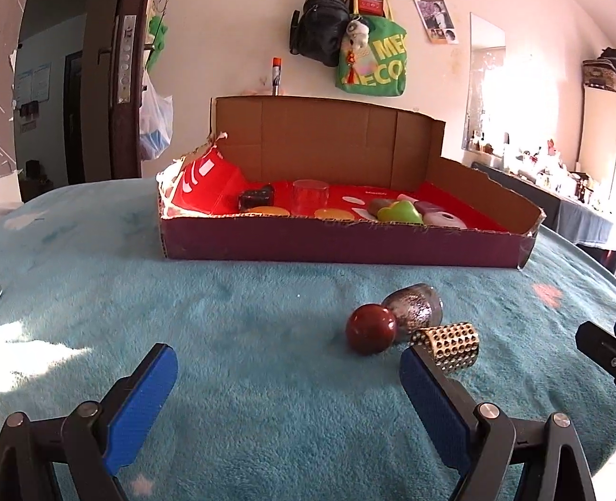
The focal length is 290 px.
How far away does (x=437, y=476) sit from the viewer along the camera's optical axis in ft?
0.26

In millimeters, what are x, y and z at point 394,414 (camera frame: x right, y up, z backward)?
(39, -70, -109)

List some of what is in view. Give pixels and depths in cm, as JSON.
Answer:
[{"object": "cardboard box", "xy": [337, 249], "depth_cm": 21.8}, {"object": "mottled silver jar", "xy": [415, 307], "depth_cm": 14.9}, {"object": "red ball", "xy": [371, 328], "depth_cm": 13.6}, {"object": "gold studded cylinder", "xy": [451, 346], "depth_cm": 12.1}]

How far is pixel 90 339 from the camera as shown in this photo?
4.78 inches

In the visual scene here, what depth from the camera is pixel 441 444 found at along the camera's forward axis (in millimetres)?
68

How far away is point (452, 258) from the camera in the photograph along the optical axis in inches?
9.41

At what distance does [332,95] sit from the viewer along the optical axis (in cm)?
121.8

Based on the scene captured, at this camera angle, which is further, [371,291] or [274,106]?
[274,106]

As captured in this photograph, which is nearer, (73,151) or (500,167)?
(500,167)

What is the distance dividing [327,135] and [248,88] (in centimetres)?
96.7

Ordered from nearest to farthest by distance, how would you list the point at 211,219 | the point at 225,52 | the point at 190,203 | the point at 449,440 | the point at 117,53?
the point at 449,440 < the point at 211,219 < the point at 190,203 < the point at 117,53 < the point at 225,52

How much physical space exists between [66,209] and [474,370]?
0.49 meters

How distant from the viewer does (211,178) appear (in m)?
0.33

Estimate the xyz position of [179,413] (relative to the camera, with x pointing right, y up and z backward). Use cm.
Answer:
(-5.1, -6.6, -9.7)

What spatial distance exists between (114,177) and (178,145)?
727 mm

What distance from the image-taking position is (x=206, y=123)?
120.5 cm

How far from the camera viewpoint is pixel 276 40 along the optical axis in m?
1.07

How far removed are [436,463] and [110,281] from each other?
0.22 m
